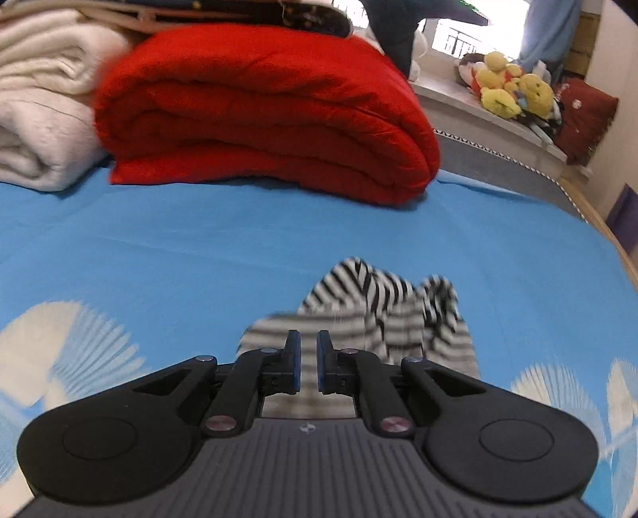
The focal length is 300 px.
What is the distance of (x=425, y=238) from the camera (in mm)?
459

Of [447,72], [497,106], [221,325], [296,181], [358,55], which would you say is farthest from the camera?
[447,72]

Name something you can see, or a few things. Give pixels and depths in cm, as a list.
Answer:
- folded red quilt (262, 116): 36.1 cm

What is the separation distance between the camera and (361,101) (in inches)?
13.57

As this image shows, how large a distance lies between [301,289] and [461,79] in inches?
56.66

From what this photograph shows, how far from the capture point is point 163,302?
0.305m

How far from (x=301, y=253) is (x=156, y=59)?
0.344 metres

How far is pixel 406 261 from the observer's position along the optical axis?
41.3 centimetres

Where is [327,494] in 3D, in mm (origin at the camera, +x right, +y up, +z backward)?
(3, -40, -40)

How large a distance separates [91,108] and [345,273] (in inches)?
20.27

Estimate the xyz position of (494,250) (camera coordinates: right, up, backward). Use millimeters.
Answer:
(333, 27, -471)

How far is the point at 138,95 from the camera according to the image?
31.2 cm

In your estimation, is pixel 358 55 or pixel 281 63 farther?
pixel 358 55

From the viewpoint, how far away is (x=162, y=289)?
317 mm

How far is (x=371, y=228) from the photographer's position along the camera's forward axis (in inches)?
17.82

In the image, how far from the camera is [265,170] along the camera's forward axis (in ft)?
1.472

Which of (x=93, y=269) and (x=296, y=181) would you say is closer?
(x=93, y=269)

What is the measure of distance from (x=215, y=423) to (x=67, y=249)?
432mm
